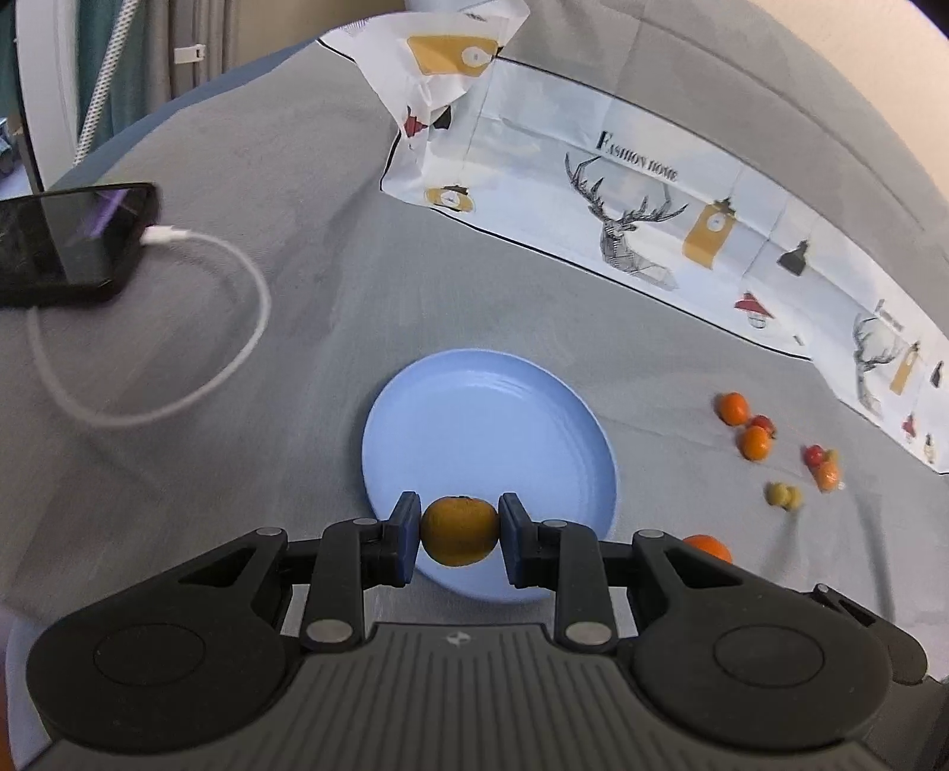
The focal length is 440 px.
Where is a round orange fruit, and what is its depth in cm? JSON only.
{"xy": [459, 528], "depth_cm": 12.9}
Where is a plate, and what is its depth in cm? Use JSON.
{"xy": [469, 421], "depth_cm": 33.3}
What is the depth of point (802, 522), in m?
0.381
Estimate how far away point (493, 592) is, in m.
0.267
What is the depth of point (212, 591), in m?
0.064
